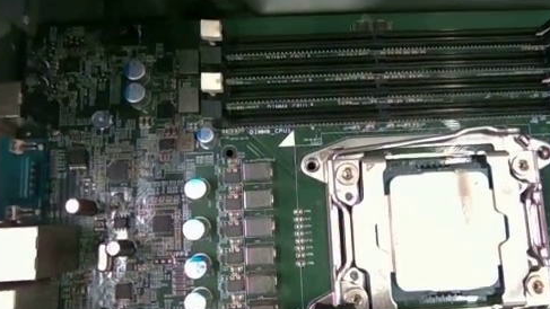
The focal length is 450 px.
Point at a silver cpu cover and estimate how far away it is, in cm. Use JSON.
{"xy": [438, 235], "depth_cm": 16.6}
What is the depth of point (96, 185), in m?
0.171
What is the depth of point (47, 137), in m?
0.173
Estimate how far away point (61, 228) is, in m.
0.156
